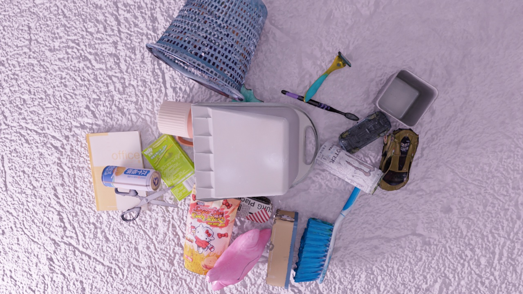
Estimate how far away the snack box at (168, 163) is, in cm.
92.5
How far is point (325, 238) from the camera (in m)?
0.848
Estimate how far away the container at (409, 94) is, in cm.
78.0
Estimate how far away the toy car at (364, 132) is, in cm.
84.0
